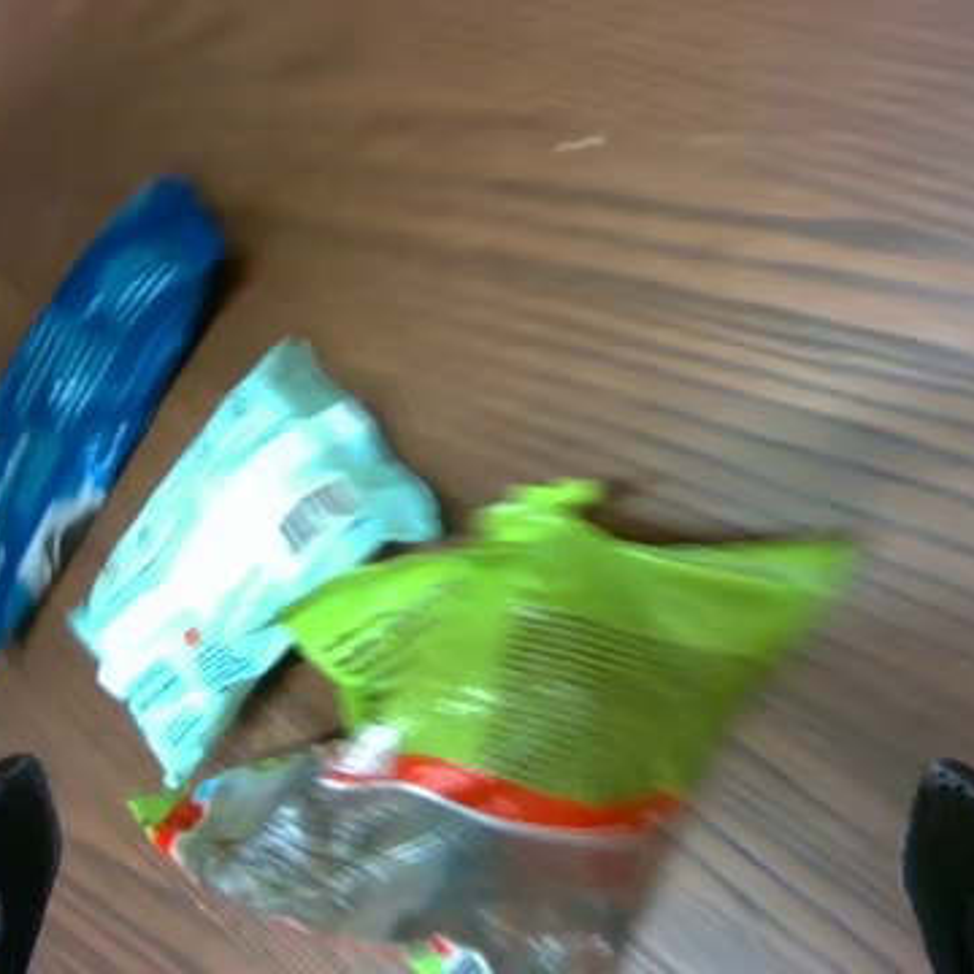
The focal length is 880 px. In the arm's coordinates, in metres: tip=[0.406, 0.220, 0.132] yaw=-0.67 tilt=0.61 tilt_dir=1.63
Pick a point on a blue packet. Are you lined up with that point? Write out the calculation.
Blue packet: pixel (109, 342)
Spot straight below the gripper: (688, 649)
Gap right in the image: about -0.189 m
Gap up in the image: about 0.082 m
Image right, in the arm's axes = (cos(yaw), sin(yaw)) = (cos(-0.67), sin(-0.67)) = (0.784, -0.621)
Image up, in the arm's axes = (-sin(yaw), cos(yaw)) = (0.621, 0.784)
Move = gap right * image right + gap up * image up = -0.189 * (0.784, -0.621) + 0.082 * (0.621, 0.784) = (-0.097, 0.182) m
Goal = tip + move = (0.406, 0.220) + (-0.097, 0.182) = (0.309, 0.402) m
Length of the move = sqrt((-0.097)^2 + 0.182^2) = 0.206 m
Lined up (within 0.02 m)? 0.206 >= 0.02, so no
